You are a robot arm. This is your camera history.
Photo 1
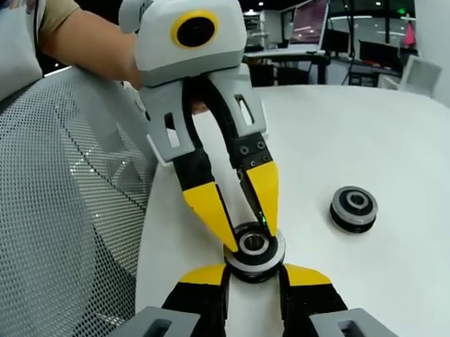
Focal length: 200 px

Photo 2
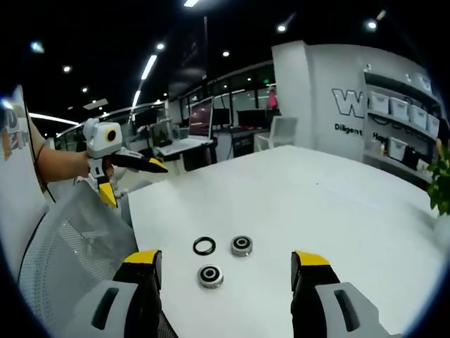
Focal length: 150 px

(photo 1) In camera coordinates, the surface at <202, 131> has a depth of 32.4 centimeters.
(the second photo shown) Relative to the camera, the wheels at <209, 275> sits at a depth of 19.8 centimeters.
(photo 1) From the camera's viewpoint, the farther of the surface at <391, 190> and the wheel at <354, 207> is the surface at <391, 190>.
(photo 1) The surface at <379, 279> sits 9.0 centimeters from the camera.
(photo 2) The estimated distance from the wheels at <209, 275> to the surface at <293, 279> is 14.0 centimeters.
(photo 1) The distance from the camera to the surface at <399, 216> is 12.5 centimeters.
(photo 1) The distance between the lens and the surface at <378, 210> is 13.9 centimeters.
